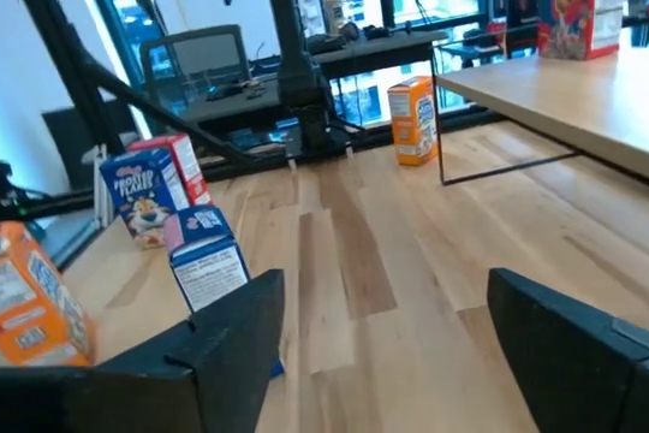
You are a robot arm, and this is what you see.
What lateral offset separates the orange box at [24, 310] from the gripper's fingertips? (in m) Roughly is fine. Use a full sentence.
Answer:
The side-to-side move that centers the gripper on the orange box at [24, 310] is 0.26 m left.
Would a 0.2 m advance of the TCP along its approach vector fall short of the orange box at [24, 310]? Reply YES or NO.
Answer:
NO
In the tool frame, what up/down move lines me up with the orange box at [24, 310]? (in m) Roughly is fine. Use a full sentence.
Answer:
In gripper coordinates, the vertical correction needed to align with the orange box at [24, 310] is 0.12 m down.
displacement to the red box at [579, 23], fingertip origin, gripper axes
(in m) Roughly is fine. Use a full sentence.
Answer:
In gripper coordinates, the offset from the fingertips to the red box at [579, 23] is 0.22 m right, 0.10 m up and 0.34 m forward.
